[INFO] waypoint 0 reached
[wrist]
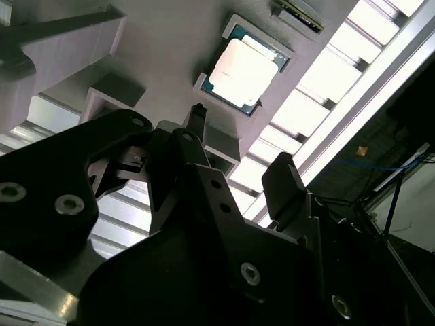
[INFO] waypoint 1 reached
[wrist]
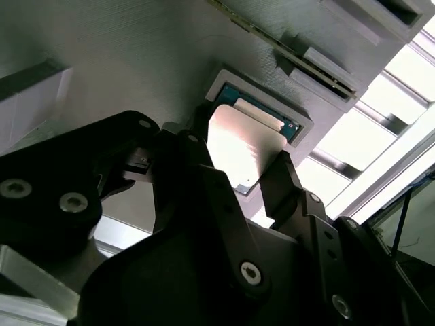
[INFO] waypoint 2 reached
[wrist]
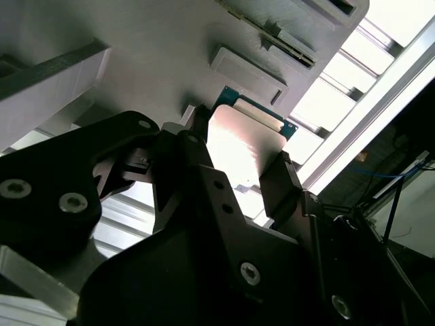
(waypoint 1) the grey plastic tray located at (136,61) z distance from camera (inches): 5.4
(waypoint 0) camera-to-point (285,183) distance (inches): 5.4
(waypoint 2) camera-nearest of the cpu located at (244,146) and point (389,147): cpu located at (244,146)
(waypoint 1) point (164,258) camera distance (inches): 2.6
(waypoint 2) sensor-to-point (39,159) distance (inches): 2.9
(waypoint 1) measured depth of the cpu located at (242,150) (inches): 5.8
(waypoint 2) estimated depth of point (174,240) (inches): 2.8
